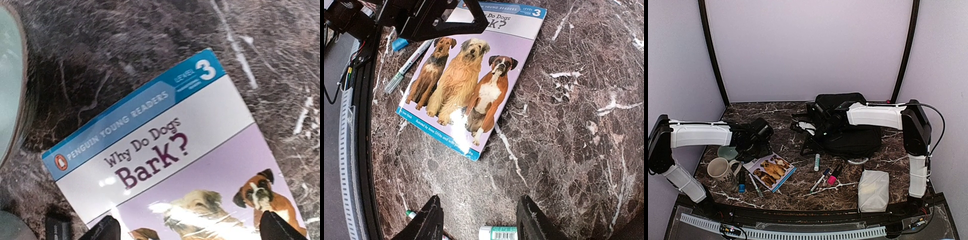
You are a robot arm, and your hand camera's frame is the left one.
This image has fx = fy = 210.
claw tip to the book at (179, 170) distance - 2 in
